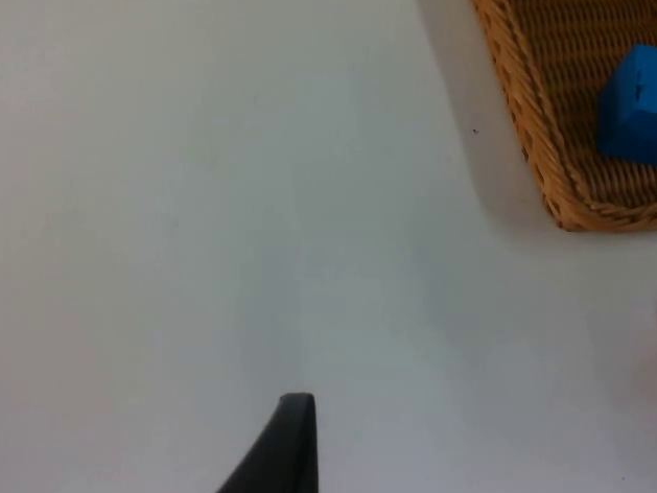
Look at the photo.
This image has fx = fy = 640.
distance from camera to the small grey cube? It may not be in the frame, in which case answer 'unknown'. unknown
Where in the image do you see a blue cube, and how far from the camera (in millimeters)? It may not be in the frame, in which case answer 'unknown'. (631, 107), 384 mm
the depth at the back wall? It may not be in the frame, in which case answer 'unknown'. unknown
